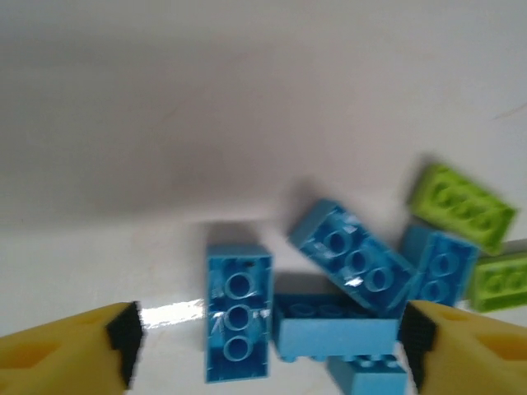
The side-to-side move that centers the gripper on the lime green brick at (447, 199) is 106 millimeters to the right.
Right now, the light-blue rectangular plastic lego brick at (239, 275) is 66 millimeters from the gripper tips.
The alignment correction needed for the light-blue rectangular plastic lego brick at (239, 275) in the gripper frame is 14 millimeters to the left and 31 millimeters down.
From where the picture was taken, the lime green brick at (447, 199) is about 189 millimeters away.
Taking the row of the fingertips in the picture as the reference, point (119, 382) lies below it.
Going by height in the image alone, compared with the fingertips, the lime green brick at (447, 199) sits higher.
